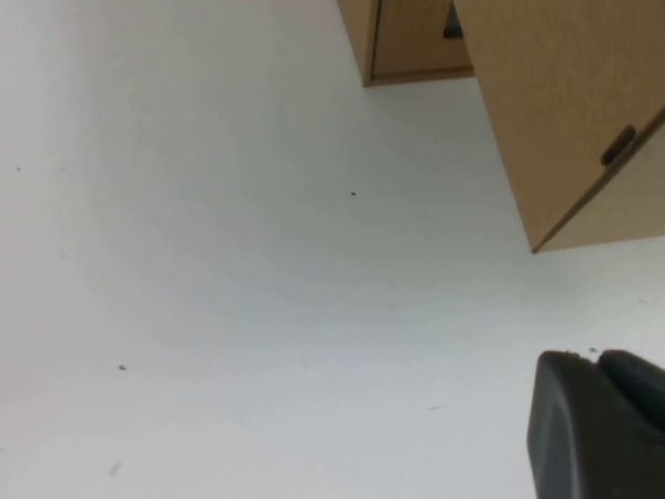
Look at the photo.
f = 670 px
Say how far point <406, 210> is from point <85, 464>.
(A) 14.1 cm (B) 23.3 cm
B
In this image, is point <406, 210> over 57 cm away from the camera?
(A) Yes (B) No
B
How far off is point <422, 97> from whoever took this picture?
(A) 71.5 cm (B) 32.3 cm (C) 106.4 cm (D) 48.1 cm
D
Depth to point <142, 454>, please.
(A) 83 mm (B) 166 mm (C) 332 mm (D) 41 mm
C
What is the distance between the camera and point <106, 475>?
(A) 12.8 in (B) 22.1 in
A
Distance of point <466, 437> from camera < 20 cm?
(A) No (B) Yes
A
